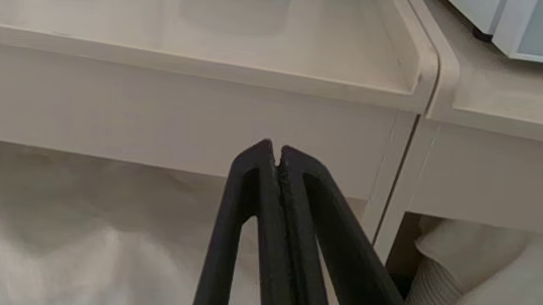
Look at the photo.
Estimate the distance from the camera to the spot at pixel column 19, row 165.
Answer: about 768 mm
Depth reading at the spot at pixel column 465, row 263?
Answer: about 777 mm
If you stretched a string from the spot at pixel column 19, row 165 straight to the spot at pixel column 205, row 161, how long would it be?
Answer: about 335 mm
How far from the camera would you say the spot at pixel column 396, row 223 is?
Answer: about 575 mm
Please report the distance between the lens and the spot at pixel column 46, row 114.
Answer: about 520 mm
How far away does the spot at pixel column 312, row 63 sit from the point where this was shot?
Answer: about 523 mm
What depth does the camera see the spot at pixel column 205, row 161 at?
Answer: about 539 mm
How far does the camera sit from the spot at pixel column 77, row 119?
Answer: about 522 mm
